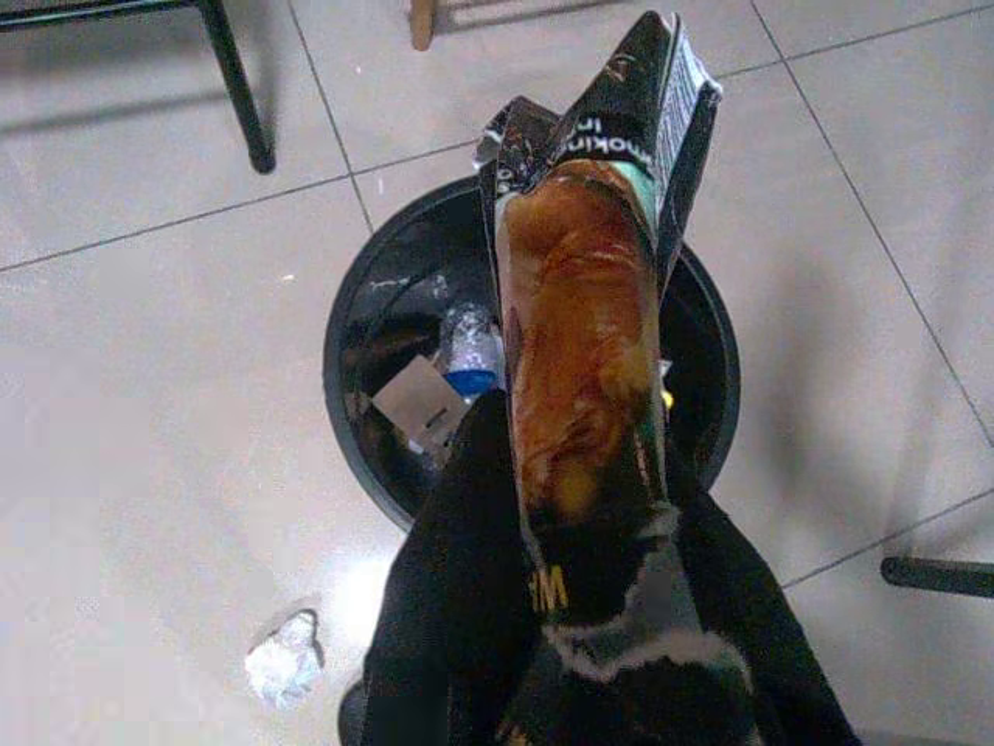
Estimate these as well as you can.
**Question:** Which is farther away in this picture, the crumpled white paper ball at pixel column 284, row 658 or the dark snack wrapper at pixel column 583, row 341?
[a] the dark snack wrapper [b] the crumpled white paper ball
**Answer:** b

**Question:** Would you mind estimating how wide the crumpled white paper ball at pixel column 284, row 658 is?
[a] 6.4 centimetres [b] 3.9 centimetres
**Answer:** a

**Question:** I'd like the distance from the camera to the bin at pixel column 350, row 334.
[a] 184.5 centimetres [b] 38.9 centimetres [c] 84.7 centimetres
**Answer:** b

